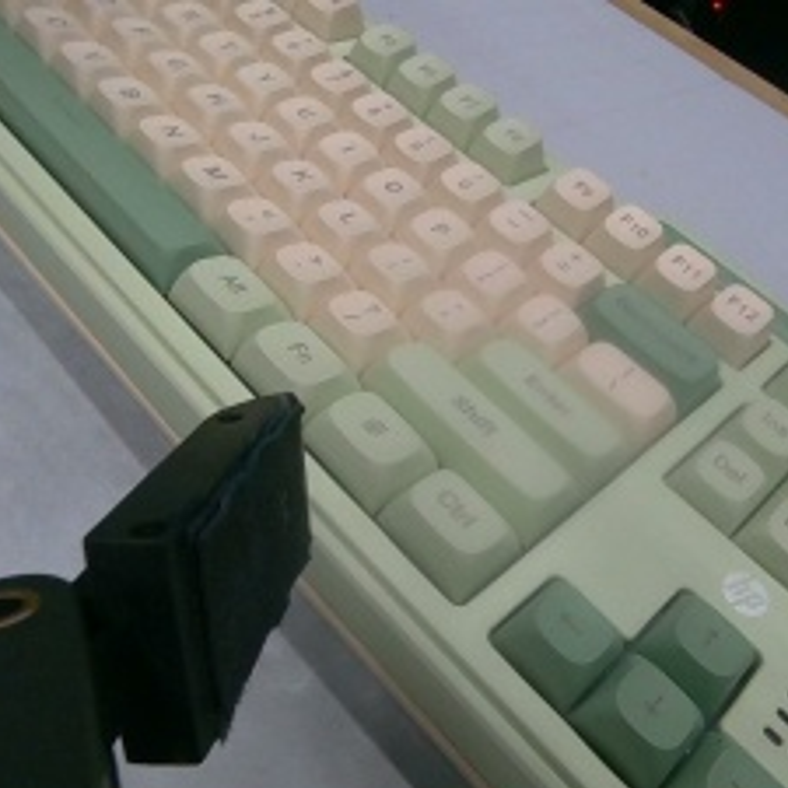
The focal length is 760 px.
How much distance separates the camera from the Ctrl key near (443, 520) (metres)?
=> 0.139 metres
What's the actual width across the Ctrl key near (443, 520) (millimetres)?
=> 22 millimetres
